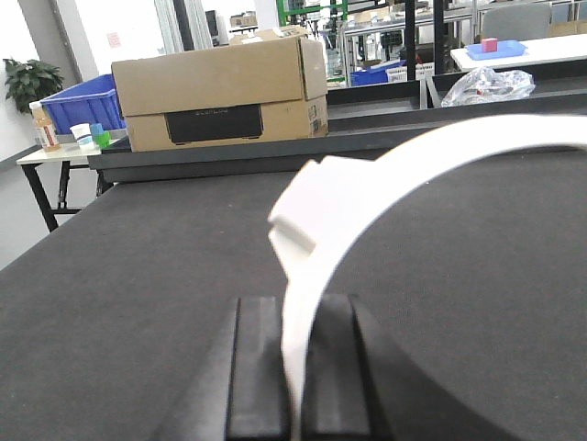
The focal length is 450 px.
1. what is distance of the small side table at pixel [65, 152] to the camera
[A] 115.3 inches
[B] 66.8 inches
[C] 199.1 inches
[B] 66.8 inches
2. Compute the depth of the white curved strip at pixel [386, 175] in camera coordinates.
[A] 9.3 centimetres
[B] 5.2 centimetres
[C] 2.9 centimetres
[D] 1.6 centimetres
[A] 9.3 centimetres
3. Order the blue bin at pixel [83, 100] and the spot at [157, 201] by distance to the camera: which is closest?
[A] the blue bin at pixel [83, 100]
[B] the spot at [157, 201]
[B] the spot at [157, 201]
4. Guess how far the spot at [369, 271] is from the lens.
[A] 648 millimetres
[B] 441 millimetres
[A] 648 millimetres
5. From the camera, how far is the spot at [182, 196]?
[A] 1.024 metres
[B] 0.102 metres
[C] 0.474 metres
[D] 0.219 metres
[A] 1.024 metres
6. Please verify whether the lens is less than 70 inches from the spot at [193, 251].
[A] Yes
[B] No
[A] Yes
